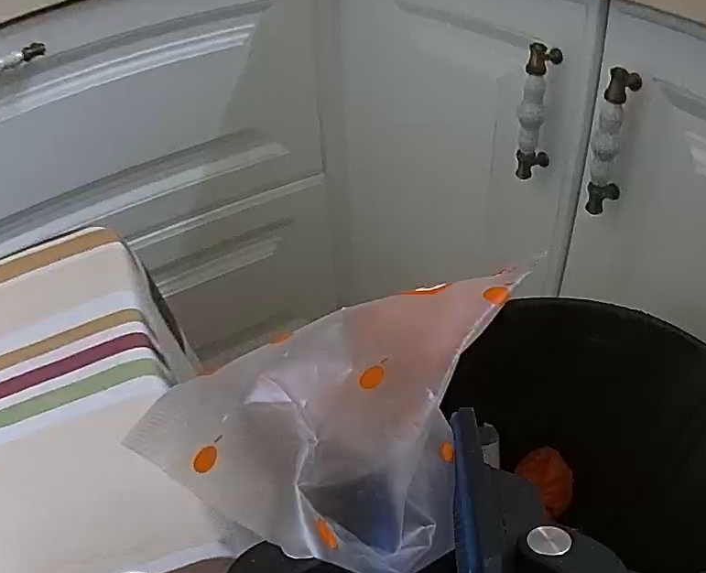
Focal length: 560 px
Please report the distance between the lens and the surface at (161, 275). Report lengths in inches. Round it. About 29 in.
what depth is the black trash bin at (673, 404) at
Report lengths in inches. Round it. The black trash bin at (673, 404) sits about 13 in away.
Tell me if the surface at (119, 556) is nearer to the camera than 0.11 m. No
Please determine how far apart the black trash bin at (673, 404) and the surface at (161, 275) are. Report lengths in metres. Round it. The distance is about 0.64 m.
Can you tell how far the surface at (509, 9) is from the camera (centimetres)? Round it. The depth is 42 cm.
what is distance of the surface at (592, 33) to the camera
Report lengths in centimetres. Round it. It's 36 cm away.
